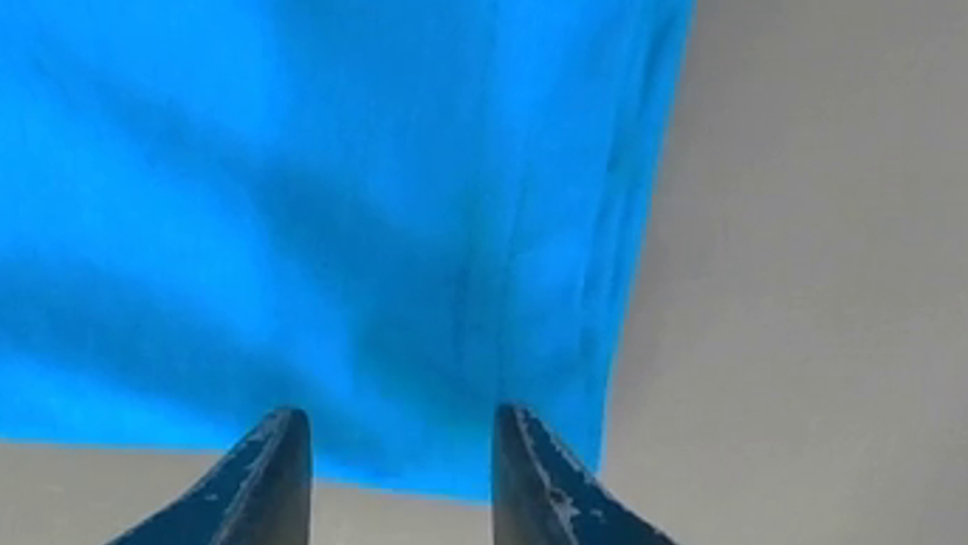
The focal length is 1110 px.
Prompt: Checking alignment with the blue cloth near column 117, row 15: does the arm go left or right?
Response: left

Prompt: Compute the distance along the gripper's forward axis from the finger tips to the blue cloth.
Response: about 4.4 cm

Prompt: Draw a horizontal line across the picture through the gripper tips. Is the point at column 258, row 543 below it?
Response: yes

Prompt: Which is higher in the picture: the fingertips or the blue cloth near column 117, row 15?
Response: the blue cloth near column 117, row 15

